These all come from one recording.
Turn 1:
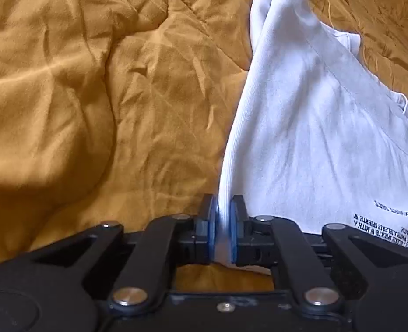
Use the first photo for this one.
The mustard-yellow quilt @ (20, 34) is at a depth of 4.9 in.
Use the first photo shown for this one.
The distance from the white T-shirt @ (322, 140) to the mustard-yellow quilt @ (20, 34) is 8.4 in.
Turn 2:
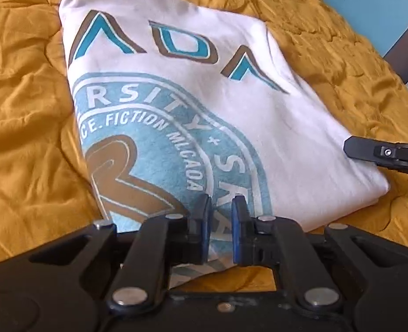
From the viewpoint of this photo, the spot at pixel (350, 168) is 9.9 in away.
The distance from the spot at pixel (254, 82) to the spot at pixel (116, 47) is 5.1 in.
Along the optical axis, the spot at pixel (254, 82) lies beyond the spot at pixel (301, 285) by 8.9 in.
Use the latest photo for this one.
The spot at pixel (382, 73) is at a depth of 22.7 in.
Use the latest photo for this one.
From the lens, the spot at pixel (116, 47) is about 9.7 in away.
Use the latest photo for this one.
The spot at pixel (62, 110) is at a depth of 9.1 in.
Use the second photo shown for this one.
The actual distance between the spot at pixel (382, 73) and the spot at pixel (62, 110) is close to 23.7 in.
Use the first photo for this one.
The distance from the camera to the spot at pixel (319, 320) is 2.2 in.
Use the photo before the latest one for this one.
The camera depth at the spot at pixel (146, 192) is 5.6 in.
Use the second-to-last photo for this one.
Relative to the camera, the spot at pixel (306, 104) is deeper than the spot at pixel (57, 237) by 5.5 in.
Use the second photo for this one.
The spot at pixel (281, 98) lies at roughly 11.1 in from the camera.
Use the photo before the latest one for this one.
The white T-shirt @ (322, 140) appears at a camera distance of 9.3 in.
